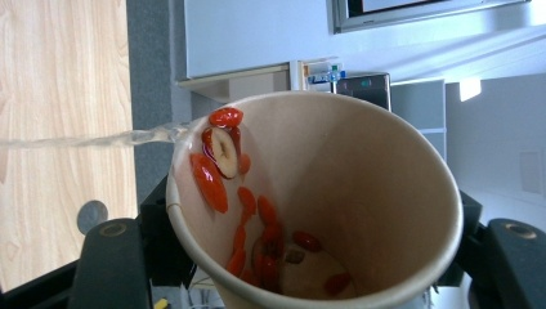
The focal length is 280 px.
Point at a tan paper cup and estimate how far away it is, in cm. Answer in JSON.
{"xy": [349, 171], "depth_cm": 11.8}
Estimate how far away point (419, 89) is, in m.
1.960
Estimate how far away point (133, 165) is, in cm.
47.0
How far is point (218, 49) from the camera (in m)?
1.546
